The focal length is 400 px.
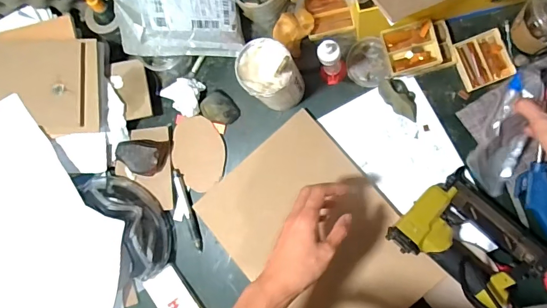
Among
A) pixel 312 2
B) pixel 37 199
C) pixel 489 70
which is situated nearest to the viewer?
pixel 489 70

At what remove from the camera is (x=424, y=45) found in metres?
0.574

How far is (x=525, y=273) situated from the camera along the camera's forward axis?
537mm

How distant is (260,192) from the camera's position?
635 millimetres

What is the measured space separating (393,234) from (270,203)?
195 mm

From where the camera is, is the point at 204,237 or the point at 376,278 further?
the point at 204,237

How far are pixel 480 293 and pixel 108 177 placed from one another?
59.3 cm

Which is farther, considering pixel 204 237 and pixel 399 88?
pixel 204 237

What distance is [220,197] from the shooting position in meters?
0.654

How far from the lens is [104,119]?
66.0cm

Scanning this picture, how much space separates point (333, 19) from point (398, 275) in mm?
409

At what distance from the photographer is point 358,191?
592 mm

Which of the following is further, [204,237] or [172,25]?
[204,237]

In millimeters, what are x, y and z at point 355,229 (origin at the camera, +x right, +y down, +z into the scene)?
(125, 114, 592)

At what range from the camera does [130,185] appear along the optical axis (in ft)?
2.230

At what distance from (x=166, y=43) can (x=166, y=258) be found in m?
0.335

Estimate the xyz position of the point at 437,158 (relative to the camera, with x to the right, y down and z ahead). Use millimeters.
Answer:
(251, 7, 589)

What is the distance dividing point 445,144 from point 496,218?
0.128m

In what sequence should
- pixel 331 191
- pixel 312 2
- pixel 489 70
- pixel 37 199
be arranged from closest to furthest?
pixel 331 191, pixel 489 70, pixel 312 2, pixel 37 199

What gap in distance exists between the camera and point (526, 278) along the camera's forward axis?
54.9 cm

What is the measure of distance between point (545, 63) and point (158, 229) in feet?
2.092

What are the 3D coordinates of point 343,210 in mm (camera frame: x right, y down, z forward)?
(106, 86, 591)

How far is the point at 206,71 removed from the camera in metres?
0.678
